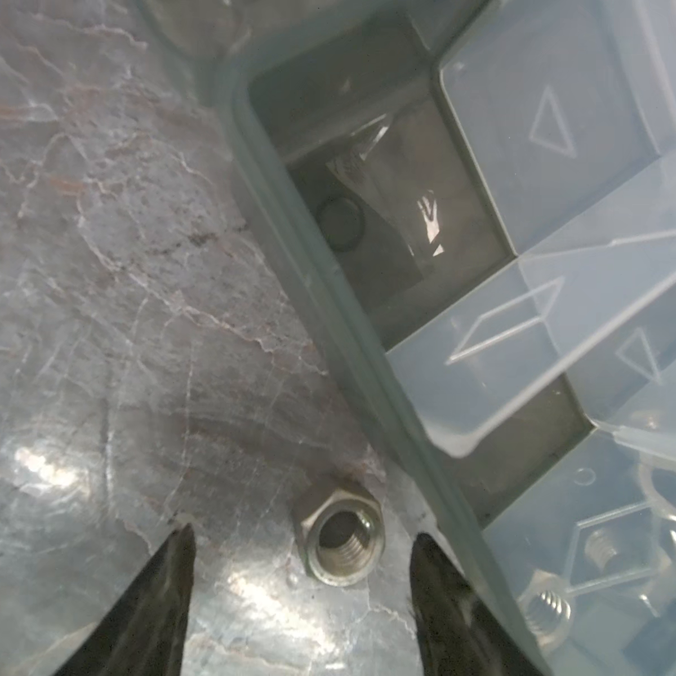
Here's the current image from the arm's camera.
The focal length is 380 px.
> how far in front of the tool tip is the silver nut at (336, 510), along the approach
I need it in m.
0.012
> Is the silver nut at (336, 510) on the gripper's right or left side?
right
